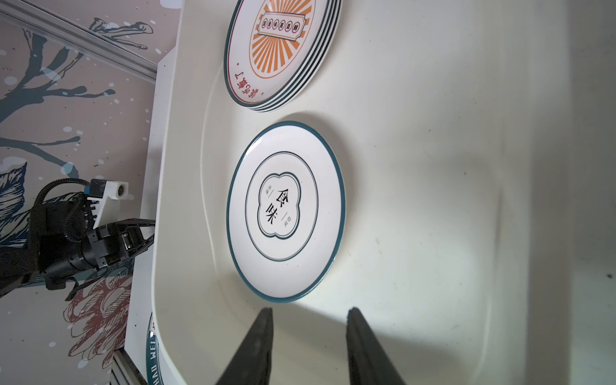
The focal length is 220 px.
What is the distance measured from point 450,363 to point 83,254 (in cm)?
53.6

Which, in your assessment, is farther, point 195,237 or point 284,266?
point 195,237

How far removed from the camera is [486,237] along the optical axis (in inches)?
5.69

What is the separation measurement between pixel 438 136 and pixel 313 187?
4.63 inches

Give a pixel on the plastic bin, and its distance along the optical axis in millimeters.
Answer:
(171, 168), 276 millimeters

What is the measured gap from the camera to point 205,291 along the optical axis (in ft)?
0.938

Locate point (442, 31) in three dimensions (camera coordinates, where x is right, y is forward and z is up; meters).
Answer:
(0.104, 0.173, 0.117)

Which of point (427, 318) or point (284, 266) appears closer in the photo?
point (427, 318)

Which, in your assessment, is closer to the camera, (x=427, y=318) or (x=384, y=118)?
(x=427, y=318)

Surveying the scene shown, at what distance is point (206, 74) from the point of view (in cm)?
30.9

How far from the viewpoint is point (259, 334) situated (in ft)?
0.254

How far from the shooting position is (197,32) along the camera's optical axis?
298 millimetres

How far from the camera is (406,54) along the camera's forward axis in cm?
18.8

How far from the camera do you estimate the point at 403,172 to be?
181 mm

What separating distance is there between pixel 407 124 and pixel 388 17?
0.323 ft

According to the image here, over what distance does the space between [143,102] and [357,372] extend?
82.1 cm

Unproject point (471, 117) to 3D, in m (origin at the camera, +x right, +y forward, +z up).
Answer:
(0.115, 0.156, 0.049)

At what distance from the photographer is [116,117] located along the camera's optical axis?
23.99 inches
